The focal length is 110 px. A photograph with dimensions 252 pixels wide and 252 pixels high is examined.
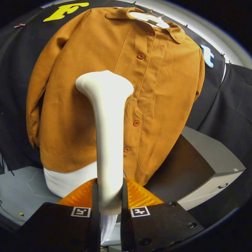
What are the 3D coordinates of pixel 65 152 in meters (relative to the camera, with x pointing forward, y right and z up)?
(0.233, -0.138, -0.070)

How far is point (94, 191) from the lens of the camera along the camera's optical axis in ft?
0.307

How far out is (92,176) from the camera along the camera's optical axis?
0.260 m

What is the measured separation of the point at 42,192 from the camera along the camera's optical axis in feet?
2.126

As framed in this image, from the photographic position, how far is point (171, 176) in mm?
258

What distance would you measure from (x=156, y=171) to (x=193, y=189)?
0.158m

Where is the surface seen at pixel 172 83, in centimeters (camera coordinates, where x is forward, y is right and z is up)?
(24.1, 11.4, 11.6)

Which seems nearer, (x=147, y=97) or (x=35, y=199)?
(x=147, y=97)

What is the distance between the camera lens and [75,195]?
0.083m

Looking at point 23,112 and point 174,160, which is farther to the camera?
point 23,112

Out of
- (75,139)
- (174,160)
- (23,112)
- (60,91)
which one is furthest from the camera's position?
(23,112)

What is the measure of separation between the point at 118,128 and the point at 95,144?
0.442 feet

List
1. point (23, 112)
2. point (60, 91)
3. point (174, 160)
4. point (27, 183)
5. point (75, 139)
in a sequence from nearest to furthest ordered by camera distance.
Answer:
point (60, 91) → point (75, 139) → point (174, 160) → point (23, 112) → point (27, 183)

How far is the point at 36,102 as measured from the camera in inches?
7.81

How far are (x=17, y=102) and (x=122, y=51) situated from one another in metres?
0.707

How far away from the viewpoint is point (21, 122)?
0.520 meters

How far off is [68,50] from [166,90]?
0.237 meters

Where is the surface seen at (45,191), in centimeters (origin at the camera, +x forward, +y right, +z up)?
(66.7, -70.6, -68.0)

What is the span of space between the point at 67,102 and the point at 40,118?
10.5 centimetres

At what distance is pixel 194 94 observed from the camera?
25.8 centimetres

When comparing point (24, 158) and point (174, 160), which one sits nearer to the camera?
point (174, 160)

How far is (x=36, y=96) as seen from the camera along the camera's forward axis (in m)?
0.190
